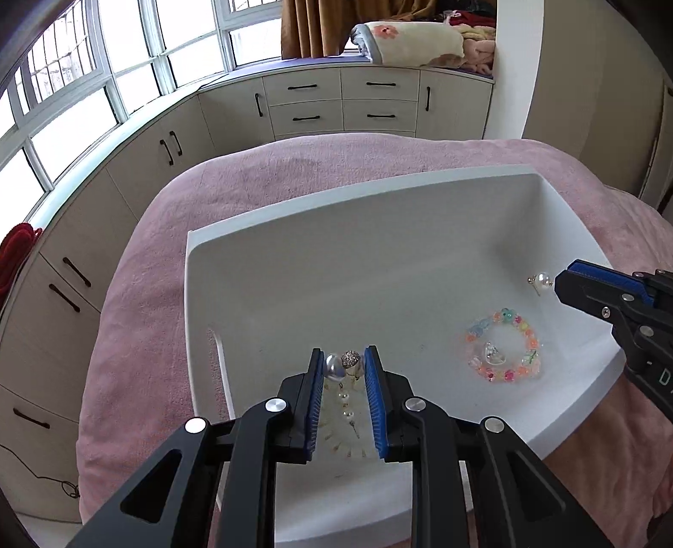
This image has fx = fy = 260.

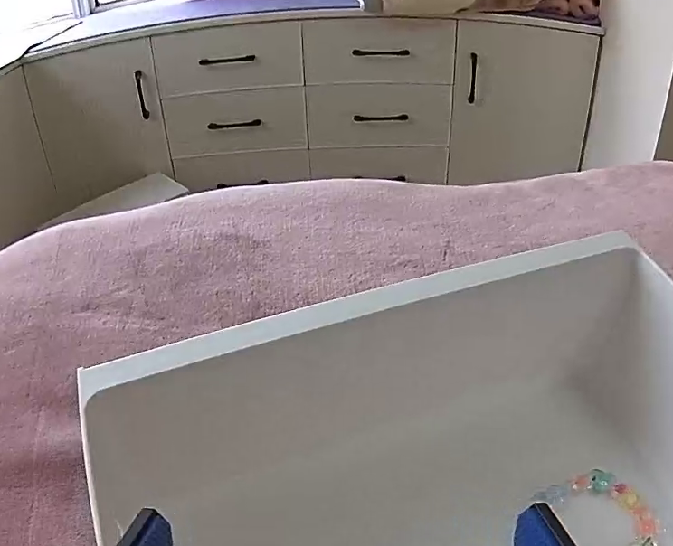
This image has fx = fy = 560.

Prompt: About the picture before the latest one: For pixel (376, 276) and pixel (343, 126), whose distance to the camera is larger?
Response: Pixel (343, 126) is further away.

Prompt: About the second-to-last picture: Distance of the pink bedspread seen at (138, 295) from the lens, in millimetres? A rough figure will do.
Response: I'd say 241 mm.

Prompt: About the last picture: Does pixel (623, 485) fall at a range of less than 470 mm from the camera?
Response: Yep.

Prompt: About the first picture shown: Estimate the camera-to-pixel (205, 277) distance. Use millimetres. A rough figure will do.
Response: Looks like 144 mm.

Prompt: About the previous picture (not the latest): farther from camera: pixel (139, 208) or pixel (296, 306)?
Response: Probably pixel (139, 208).

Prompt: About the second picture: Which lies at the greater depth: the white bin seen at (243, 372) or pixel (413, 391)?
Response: Pixel (413, 391) sits farther back.

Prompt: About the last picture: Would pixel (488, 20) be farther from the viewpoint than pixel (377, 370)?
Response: Yep.

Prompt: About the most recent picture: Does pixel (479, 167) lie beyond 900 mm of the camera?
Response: Yep.

